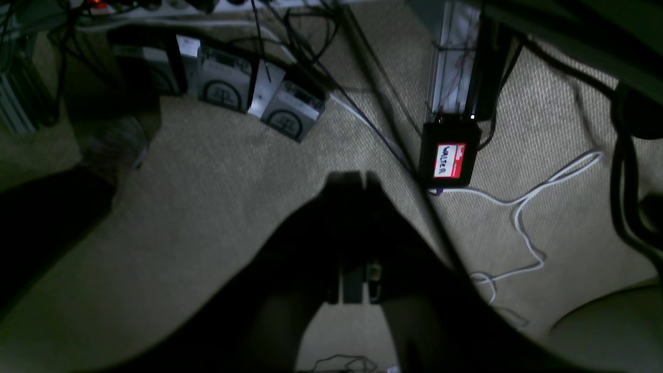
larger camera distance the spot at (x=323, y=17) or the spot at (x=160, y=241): The spot at (x=160, y=241).
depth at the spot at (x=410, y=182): 713 millimeters.
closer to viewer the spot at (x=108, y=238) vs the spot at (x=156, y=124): The spot at (x=156, y=124).
